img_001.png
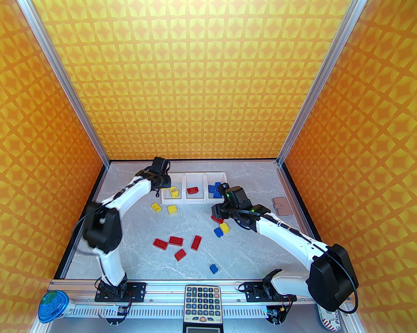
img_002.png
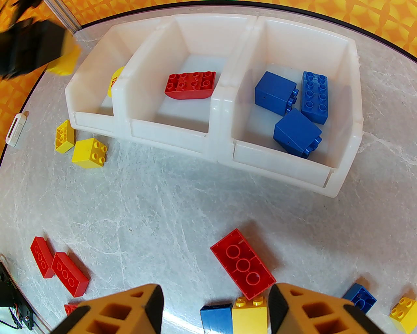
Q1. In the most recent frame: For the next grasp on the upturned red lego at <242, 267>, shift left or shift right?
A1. I'd say right.

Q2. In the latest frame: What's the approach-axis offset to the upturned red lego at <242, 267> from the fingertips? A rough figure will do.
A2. 3 inches more.

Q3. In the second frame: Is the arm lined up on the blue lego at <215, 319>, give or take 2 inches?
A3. Nope

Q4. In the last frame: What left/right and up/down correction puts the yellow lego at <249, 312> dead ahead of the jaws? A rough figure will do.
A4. Correction is 1 inch to the right and 4 inches down.

